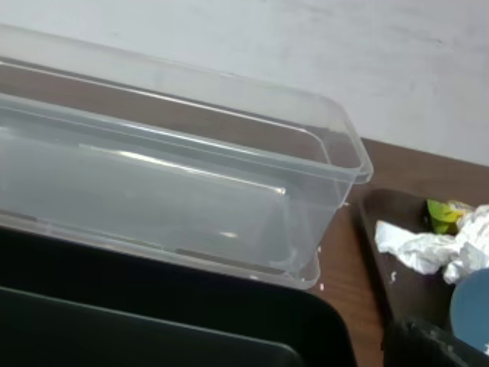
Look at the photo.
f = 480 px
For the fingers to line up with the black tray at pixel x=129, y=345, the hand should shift 2.7 centimetres left.
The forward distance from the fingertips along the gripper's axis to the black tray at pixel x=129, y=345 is 13.6 centimetres.
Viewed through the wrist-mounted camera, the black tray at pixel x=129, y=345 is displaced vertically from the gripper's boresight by 14.2 centimetres down.
